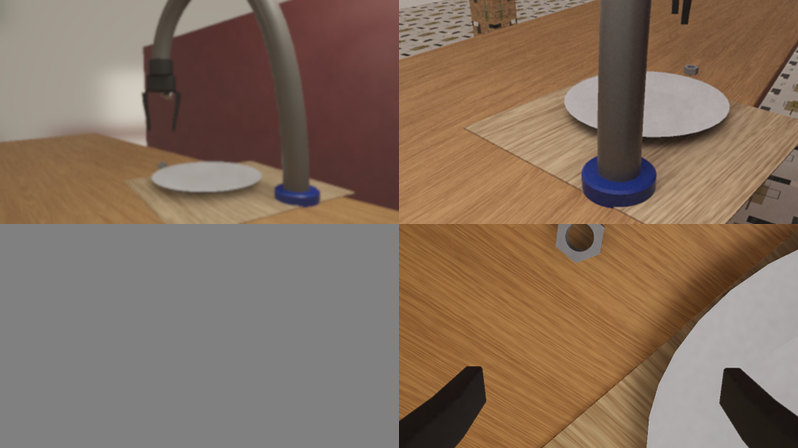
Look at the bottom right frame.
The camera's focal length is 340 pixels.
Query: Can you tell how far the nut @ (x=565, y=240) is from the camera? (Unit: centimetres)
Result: 19.0 centimetres.
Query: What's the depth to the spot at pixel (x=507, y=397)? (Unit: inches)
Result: 9.6 inches.
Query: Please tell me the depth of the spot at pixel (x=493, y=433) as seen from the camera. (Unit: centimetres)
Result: 25.5 centimetres.
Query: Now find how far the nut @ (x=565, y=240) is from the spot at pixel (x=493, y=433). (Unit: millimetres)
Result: 155 millimetres.
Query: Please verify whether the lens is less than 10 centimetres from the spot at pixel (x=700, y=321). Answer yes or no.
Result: No.
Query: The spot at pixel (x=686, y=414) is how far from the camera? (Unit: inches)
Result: 8.8 inches.
